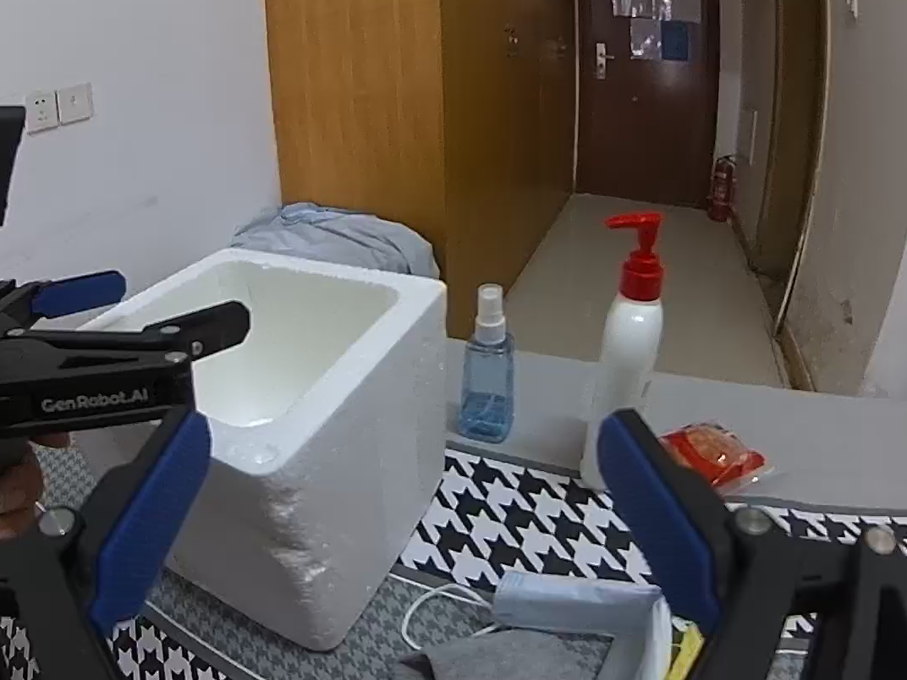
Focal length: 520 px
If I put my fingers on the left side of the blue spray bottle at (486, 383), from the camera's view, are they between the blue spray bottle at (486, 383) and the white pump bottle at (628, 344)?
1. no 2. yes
1
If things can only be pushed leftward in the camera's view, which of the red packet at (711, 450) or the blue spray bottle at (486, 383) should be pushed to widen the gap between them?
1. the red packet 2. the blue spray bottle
2
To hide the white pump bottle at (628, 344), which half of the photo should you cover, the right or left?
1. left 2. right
2
